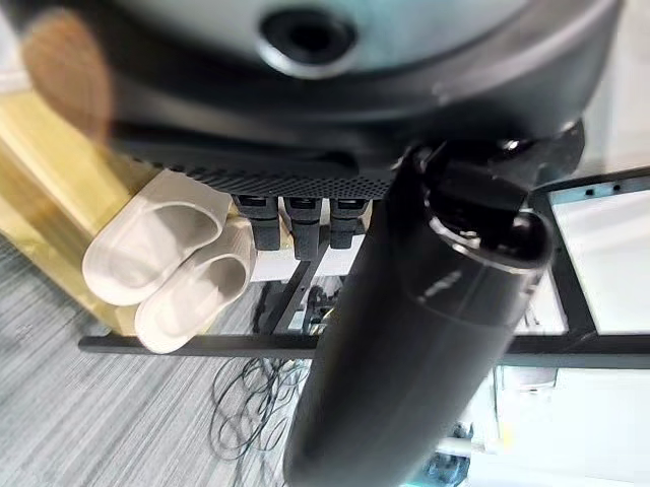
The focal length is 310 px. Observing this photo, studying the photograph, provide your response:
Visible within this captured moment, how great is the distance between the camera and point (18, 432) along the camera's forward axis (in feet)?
1.545

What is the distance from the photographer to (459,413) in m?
0.062

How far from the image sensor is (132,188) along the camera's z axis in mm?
412

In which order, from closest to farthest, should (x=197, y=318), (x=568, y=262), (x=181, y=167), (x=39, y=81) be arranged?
1. (x=39, y=81)
2. (x=181, y=167)
3. (x=568, y=262)
4. (x=197, y=318)

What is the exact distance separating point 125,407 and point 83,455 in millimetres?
93

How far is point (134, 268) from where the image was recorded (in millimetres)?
389

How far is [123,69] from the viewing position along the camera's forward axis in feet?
0.154

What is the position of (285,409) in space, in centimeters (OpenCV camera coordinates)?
(-18.3, 51.5, 103.6)

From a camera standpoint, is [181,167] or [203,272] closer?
[181,167]

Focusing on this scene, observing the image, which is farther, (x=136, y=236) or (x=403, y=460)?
(x=136, y=236)

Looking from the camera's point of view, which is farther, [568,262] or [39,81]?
[568,262]

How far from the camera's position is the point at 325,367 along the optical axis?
0.067m

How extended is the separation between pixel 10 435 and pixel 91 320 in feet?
0.660

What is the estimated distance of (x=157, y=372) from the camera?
67.9 cm

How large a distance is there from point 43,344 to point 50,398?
0.092 metres

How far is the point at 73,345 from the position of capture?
1.796 ft

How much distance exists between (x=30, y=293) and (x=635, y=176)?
946 mm

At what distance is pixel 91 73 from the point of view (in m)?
0.047

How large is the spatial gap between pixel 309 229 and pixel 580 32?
0.437ft

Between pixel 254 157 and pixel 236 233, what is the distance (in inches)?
17.94

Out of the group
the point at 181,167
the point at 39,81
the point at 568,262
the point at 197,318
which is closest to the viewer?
the point at 39,81

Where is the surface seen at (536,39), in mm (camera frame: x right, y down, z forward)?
(28, -31, 43)

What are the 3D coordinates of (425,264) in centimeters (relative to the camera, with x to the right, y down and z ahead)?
(1.3, 0.1, 4.9)
